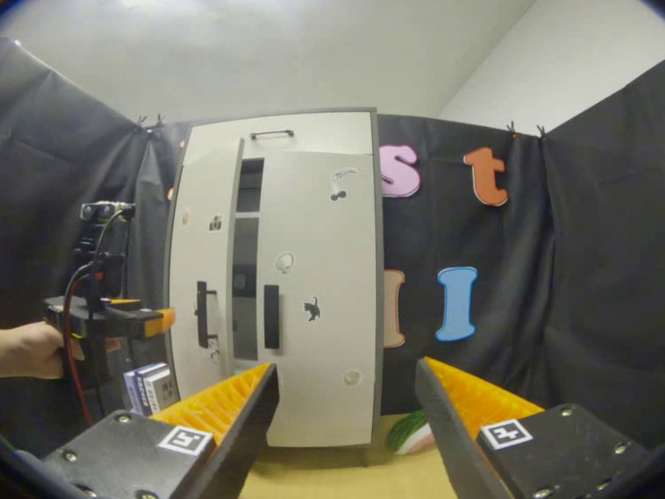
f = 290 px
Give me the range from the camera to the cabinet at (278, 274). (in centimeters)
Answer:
The depth is 60.9 cm.
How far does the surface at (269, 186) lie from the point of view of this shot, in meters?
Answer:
Roughly 0.638 m from the viewpoint.
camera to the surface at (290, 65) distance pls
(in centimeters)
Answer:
It's 189.8 cm away.
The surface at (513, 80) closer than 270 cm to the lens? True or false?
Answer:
True
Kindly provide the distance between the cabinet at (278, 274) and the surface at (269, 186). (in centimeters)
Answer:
I'd say 23.2 cm.
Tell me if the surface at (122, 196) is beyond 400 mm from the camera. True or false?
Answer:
True
